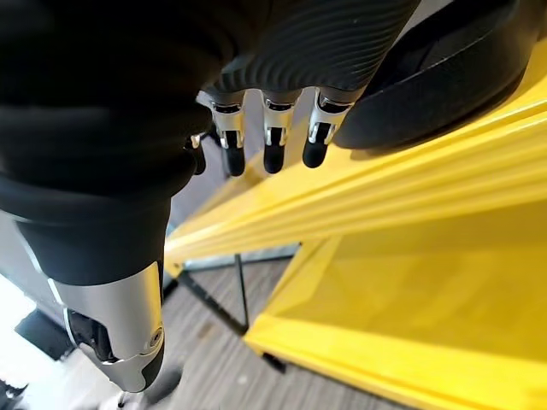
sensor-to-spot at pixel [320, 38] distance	7.6cm
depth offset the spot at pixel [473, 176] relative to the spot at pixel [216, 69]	6.8cm
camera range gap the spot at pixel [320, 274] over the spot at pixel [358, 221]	55.8cm
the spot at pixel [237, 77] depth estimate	9.3cm
